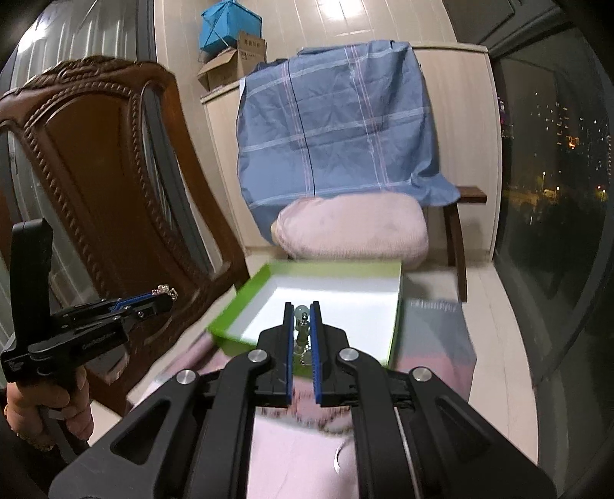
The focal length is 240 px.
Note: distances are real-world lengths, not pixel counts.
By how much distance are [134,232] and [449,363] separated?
49.5 centimetres

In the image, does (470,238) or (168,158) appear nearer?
(470,238)

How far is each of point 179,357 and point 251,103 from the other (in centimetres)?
116.1

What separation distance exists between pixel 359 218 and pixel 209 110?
47.57 inches

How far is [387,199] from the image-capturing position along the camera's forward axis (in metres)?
0.665

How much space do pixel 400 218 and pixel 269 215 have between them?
2.125ft

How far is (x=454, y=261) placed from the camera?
1.042 metres

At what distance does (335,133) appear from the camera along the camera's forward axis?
96.3 centimetres

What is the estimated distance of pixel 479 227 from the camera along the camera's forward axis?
94.6 cm

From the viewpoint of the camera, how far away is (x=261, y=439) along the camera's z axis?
221 mm

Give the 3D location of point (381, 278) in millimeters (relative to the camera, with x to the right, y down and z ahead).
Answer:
(138, 51, 400)

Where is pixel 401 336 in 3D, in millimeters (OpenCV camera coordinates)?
(148, 130, 319)

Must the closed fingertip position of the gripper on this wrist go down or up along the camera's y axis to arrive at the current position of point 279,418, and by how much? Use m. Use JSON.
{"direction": "down", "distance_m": 0.182}

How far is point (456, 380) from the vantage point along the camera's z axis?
23.0cm

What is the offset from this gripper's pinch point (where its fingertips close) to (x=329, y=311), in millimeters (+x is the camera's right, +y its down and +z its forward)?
(46, 75, 287)

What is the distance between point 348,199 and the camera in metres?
0.714

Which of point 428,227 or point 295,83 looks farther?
point 428,227

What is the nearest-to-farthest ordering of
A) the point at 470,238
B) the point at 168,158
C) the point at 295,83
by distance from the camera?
the point at 295,83 → the point at 470,238 → the point at 168,158

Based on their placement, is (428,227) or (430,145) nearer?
(430,145)

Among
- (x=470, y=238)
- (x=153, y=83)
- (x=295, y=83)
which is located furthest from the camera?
(x=470, y=238)

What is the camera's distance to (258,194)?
1.058m

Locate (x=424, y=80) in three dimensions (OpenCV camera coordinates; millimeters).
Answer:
(516, -721, 716)

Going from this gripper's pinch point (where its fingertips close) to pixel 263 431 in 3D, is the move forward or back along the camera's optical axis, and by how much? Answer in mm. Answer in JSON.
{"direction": "forward", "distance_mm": 102}

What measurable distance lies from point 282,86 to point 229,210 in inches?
33.07

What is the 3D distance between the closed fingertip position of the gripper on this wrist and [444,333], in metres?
0.285

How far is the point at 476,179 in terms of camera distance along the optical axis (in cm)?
84.3

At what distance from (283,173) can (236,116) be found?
1.621ft
